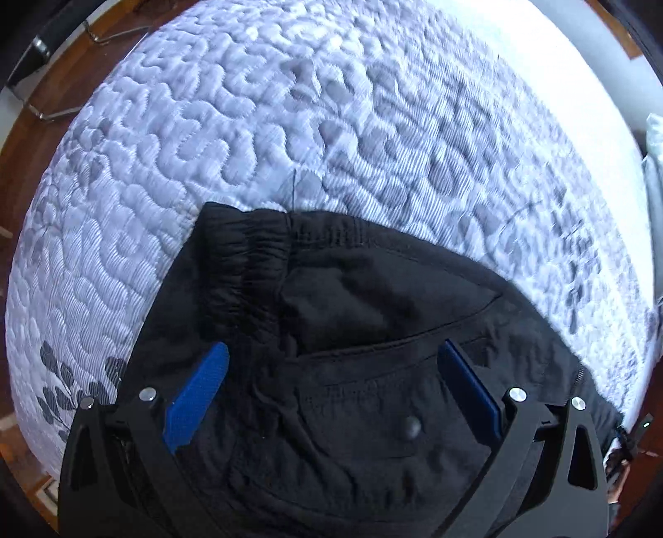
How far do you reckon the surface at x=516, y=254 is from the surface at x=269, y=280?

0.166 meters or so.

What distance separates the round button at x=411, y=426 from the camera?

Roughly 0.125 meters from the viewpoint.

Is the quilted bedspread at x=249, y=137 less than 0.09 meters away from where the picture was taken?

no

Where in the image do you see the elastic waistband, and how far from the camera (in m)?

x=249, y=244, 0.117 meters

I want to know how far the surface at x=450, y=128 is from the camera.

I'd say 0.145 meters.

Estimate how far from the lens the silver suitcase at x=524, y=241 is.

I don't see any silver suitcase in this image.

